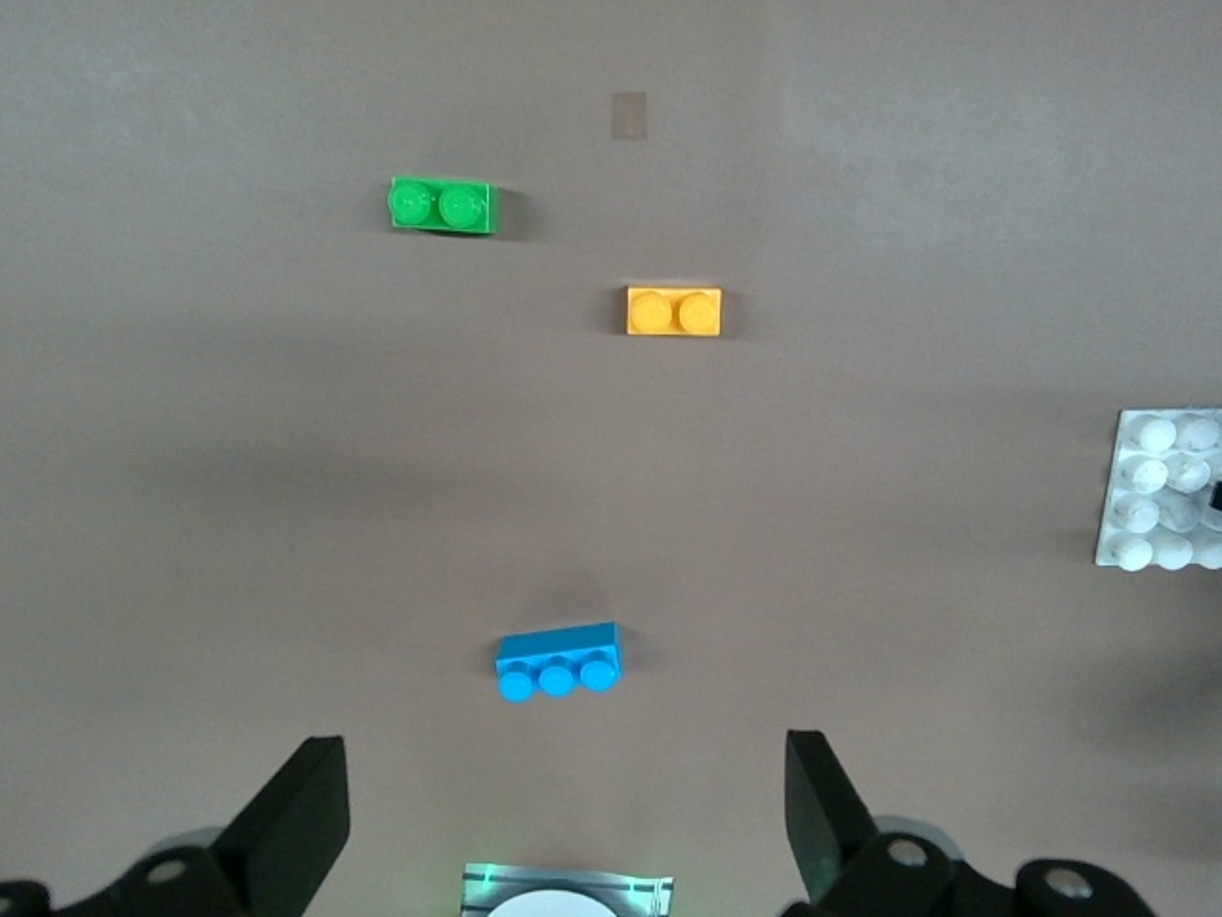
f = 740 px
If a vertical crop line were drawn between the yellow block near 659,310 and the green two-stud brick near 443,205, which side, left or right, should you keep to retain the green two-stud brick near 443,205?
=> Left.
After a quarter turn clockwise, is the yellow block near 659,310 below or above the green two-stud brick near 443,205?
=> Below.
